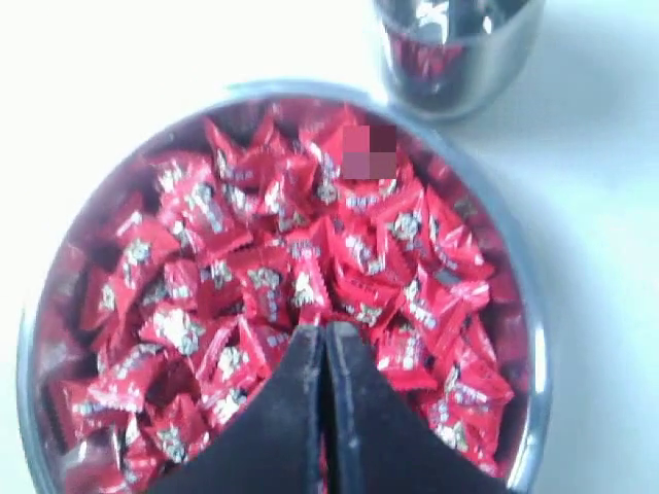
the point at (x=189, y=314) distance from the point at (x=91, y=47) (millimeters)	180
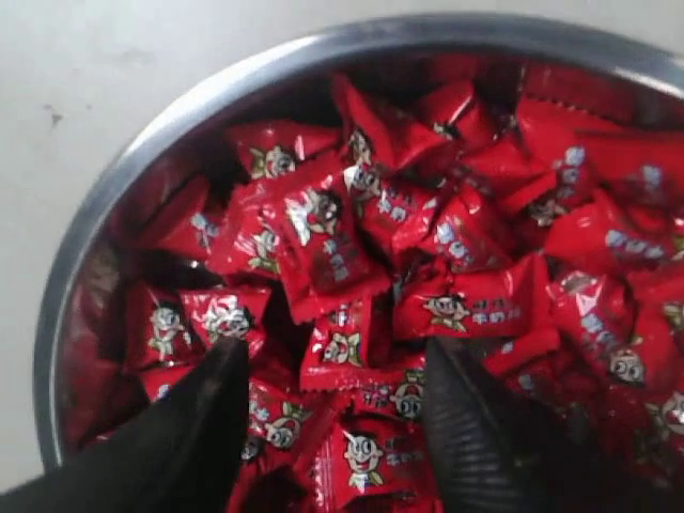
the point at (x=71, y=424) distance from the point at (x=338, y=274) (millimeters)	100
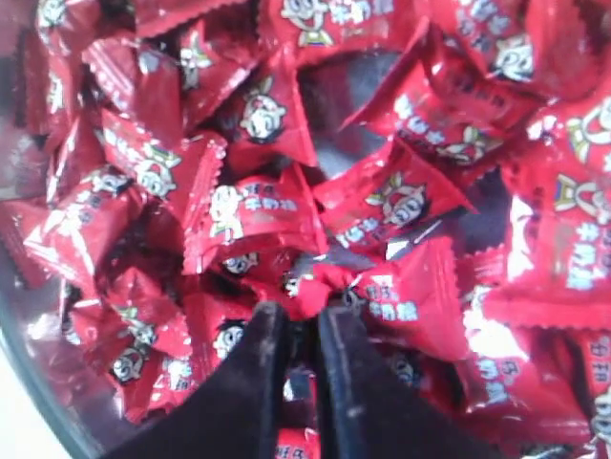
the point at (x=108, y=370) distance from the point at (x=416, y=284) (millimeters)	109
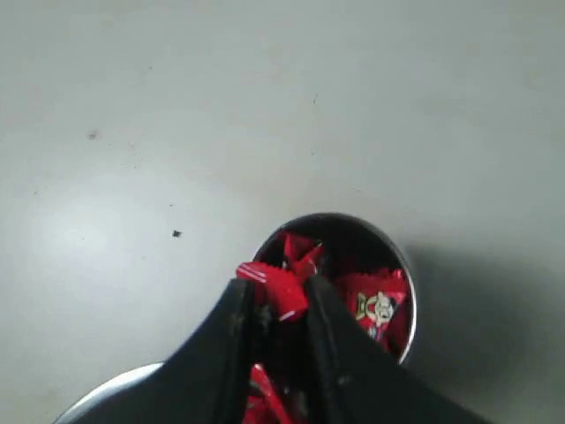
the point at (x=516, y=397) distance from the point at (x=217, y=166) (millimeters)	202
